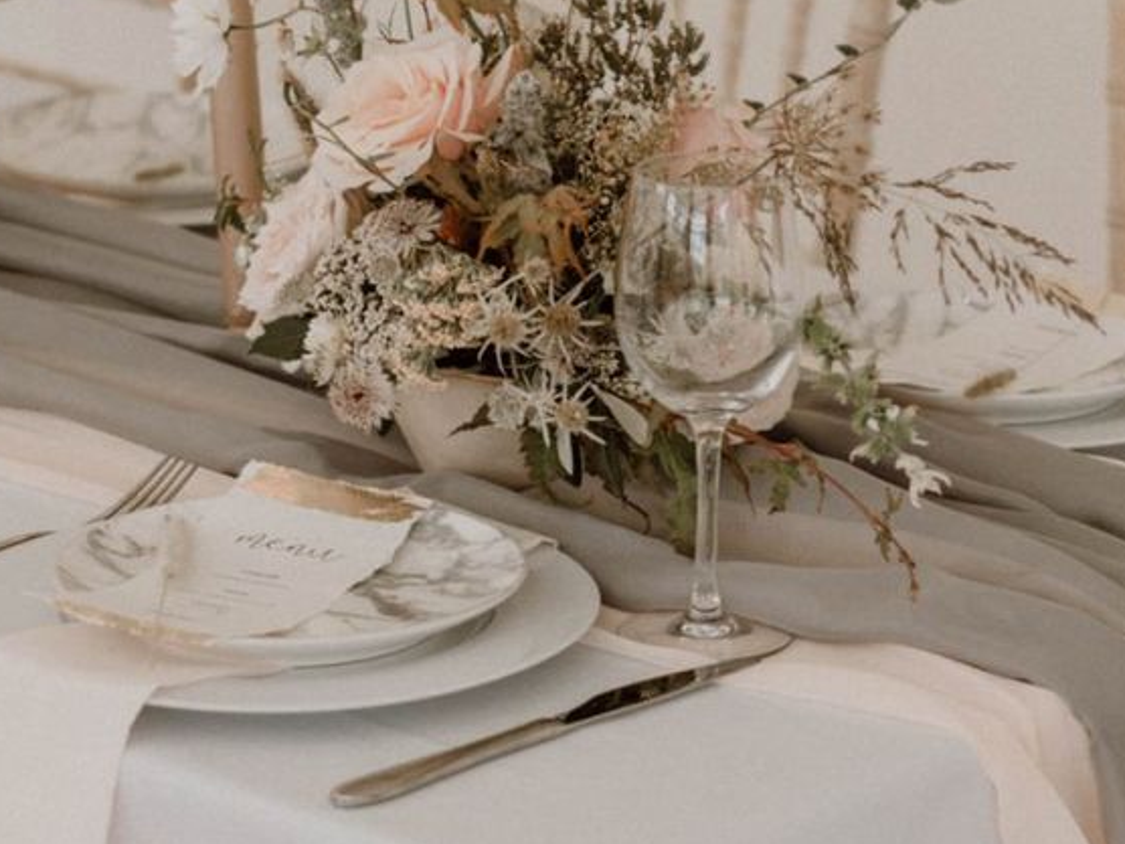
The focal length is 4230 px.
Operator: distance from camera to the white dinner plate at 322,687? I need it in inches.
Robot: It's roughly 69.8 in from the lens.
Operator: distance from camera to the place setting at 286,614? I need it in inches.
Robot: It's roughly 71.6 in from the lens.
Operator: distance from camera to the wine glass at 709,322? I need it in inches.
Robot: It's roughly 70.4 in from the lens.
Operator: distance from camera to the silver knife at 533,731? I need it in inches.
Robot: It's roughly 68.9 in from the lens.
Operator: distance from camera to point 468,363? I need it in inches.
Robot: It's roughly 78.4 in from the lens.
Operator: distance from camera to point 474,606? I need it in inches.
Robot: It's roughly 71.7 in from the lens.
